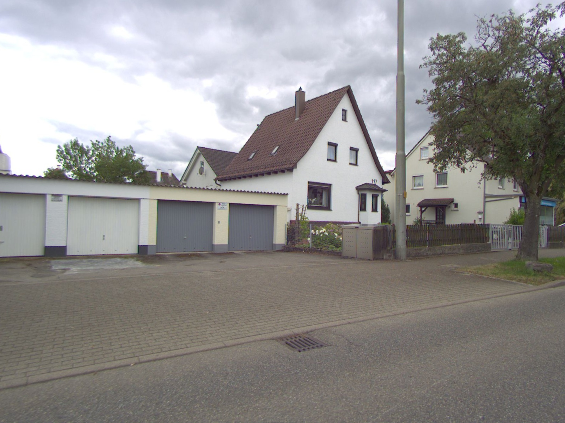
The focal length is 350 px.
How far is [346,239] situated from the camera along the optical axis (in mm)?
12634

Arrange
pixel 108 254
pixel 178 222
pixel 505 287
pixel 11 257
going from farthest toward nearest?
pixel 178 222, pixel 108 254, pixel 11 257, pixel 505 287

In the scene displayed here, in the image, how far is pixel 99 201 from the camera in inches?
513

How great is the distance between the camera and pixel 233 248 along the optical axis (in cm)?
1579

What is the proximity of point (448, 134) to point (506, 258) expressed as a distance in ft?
16.7

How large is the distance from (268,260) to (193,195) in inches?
196

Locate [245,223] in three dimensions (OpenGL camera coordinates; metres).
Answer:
(-1.75, -0.53, -16.21)

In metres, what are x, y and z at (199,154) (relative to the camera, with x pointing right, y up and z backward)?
(-9.72, 6.40, -40.55)

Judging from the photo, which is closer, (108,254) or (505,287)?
(505,287)

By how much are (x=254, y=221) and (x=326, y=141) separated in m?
8.86

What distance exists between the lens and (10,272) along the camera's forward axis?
8205 millimetres

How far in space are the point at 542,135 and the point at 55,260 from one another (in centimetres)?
1513

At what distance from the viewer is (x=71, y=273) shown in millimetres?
8406

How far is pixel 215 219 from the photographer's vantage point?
1521cm

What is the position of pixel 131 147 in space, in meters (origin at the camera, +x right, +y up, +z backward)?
(-19.93, 8.17, -45.55)

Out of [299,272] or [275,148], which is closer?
[299,272]

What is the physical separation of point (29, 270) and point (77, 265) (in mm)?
1285

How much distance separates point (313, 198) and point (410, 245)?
14174 millimetres

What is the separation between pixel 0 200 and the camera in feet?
37.6

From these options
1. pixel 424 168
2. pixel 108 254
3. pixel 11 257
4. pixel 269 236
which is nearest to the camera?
pixel 11 257

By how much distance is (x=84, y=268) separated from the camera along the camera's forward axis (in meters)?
9.19

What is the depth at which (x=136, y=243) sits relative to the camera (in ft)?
44.8
